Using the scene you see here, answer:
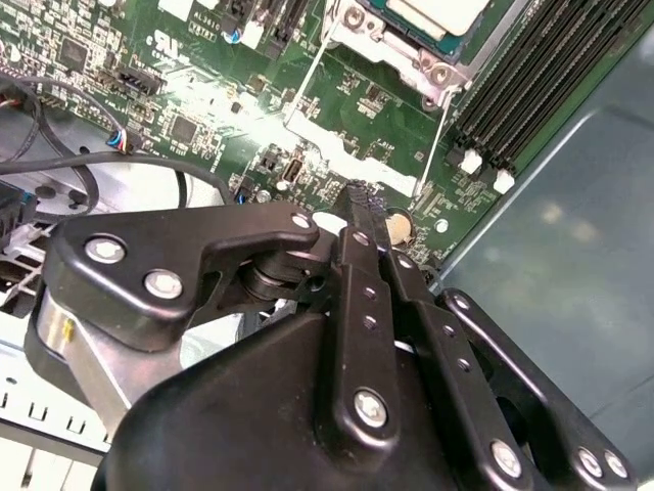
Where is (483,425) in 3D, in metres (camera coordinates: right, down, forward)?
(0.028, 0.032, 0.070)

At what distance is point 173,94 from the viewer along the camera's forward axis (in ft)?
0.648

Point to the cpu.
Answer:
[439,11]

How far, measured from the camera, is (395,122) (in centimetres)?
20.1

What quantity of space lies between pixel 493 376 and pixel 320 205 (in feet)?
0.461

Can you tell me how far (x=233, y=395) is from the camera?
2.40 inches

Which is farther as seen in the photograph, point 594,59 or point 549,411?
point 594,59

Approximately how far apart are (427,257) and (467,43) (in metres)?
0.115

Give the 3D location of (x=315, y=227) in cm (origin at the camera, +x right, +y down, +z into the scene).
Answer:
(-0.3, -0.5, 11.7)

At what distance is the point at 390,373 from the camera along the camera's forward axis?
0.072 m

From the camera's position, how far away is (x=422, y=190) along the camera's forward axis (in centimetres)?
21.9

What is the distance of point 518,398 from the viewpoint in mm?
100

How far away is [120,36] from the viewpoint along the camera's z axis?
185 mm

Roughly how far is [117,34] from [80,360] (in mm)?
172

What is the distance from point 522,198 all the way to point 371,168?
0.257 feet

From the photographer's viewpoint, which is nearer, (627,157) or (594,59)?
(627,157)

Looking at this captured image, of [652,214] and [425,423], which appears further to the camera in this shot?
[652,214]

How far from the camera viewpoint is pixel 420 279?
0.408 ft
